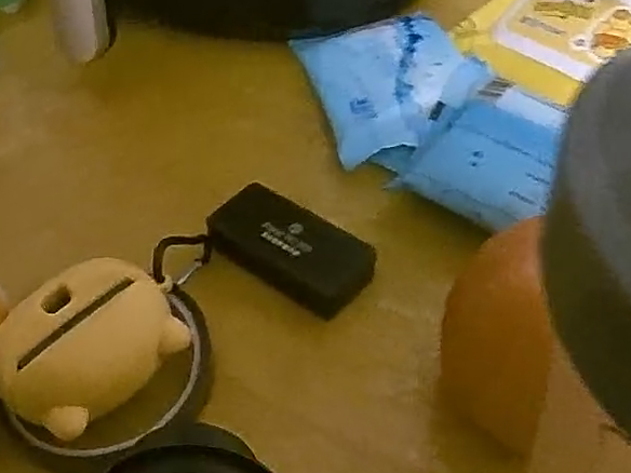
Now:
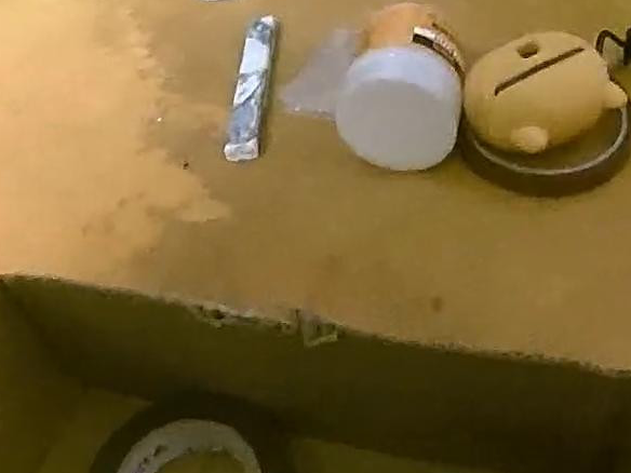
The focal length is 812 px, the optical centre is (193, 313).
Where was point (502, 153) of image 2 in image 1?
[43, 435]
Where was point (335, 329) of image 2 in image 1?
out of view
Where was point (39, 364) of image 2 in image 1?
out of view
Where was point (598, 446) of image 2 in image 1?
out of view
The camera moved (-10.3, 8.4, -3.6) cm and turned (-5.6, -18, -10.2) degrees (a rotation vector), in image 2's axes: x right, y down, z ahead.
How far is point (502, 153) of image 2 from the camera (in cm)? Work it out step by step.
Same point in image 1: (43, 435)
Lens distortion: too large to triangulate
Estimated depth: about 33.5 cm
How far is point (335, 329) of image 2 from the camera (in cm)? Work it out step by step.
Same point in image 1: out of view, so can't triangulate
Estimated depth: about 23.1 cm
